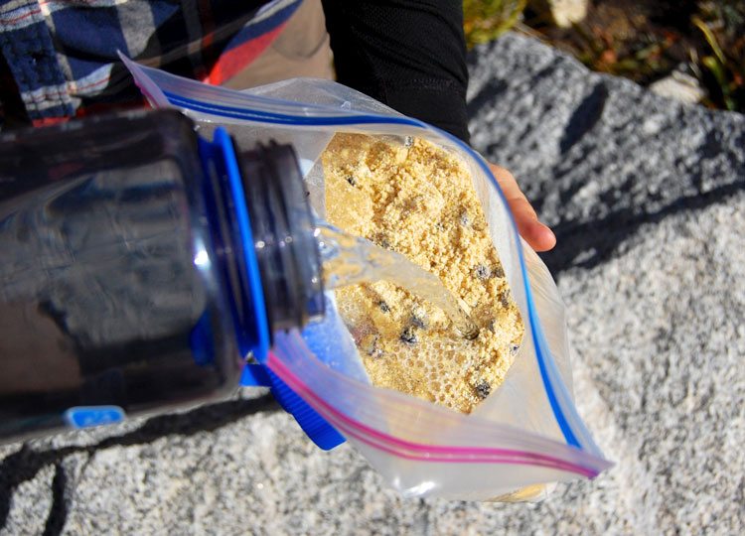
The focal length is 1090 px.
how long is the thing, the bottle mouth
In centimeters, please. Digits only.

5.7

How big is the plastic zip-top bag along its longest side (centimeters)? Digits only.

21.3

